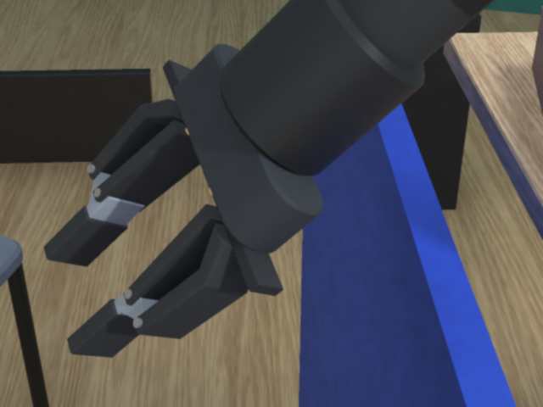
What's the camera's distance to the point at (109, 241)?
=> 44.5 centimeters.
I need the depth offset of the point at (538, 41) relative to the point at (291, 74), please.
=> 65.4 centimeters.
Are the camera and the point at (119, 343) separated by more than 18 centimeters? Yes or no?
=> Yes.
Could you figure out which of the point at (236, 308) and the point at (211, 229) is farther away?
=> The point at (236, 308).
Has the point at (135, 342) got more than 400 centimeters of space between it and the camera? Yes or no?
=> No.
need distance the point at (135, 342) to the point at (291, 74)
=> 162.6 centimeters.
